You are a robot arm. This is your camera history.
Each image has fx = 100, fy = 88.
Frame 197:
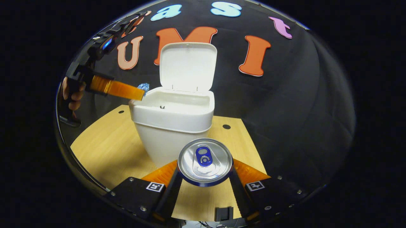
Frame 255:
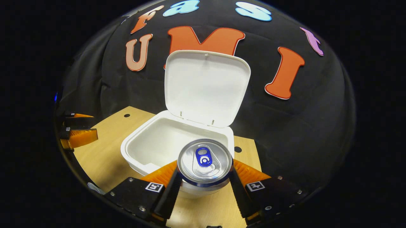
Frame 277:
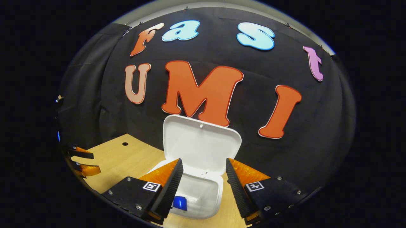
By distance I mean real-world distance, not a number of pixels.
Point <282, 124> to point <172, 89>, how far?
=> 19.8 inches
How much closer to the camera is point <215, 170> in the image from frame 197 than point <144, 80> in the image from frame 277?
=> 13.2 inches
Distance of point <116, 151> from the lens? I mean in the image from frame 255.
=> 13.5 inches
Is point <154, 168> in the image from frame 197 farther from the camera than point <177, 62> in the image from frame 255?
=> yes
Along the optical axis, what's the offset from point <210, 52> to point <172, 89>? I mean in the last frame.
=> 4.2 inches
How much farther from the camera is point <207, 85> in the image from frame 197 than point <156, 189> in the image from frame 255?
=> 9.8 inches
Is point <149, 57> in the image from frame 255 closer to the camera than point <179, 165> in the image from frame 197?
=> no
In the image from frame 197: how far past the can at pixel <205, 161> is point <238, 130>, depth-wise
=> 17.9 inches
